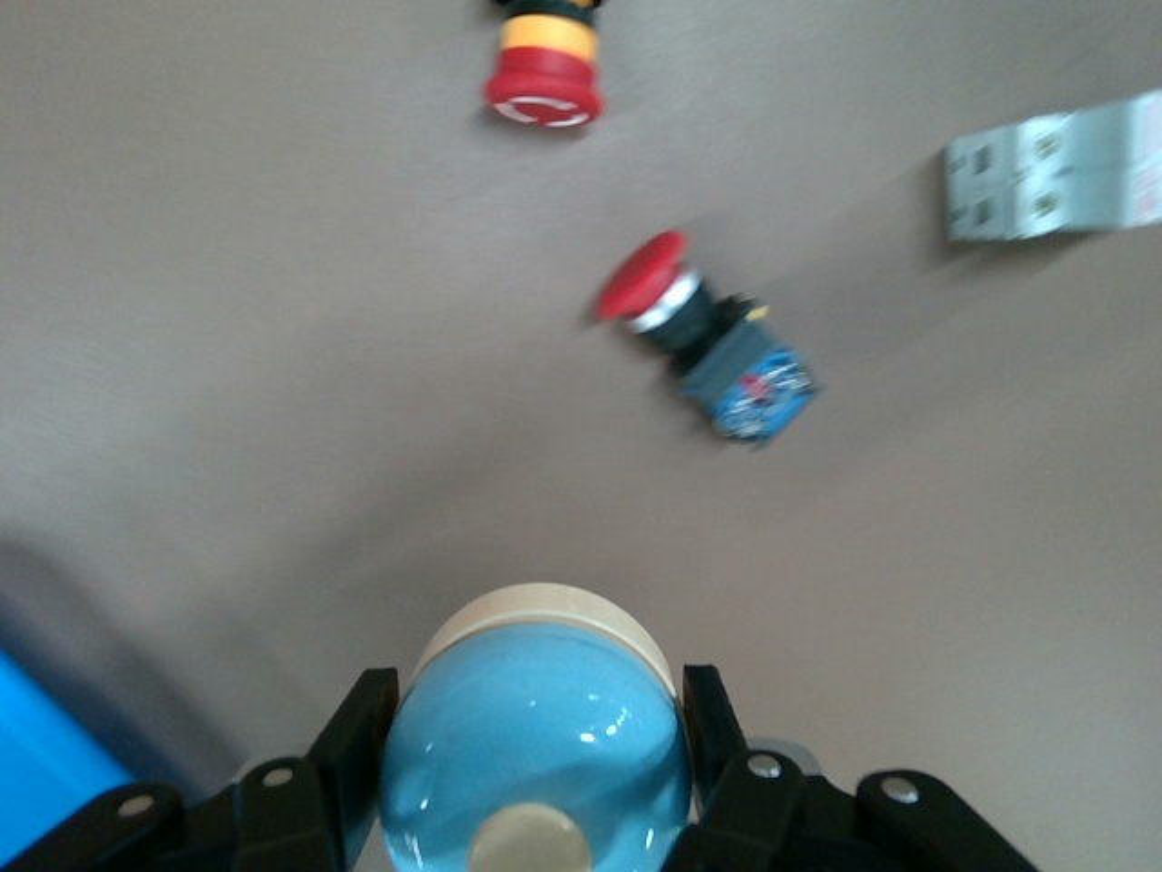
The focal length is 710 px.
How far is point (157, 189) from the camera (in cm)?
23.4
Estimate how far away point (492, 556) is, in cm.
28.1
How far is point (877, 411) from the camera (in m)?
0.283
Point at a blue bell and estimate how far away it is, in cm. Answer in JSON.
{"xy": [538, 736], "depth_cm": 11.3}
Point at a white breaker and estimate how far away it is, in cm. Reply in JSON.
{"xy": [1052, 173], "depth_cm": 22.1}
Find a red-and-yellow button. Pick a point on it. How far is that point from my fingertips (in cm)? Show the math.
Where the fingertips would meet: pixel (538, 694), depth ~ 16.4 cm
Red-and-yellow button: pixel (541, 64), depth ~ 20.9 cm
Ahead = object depth - fingertip depth = 20.9 - 16.4 = 4.5 cm
Right of the fingertips ~ -0.2 cm
Down from the fingertips ~ -17.2 cm
Total distance = sqrt(ahead**2 + right**2 + down**2) = sqrt(4.5**2 + (-0.2)**2 + (-17.2)**2) = 17.8 cm
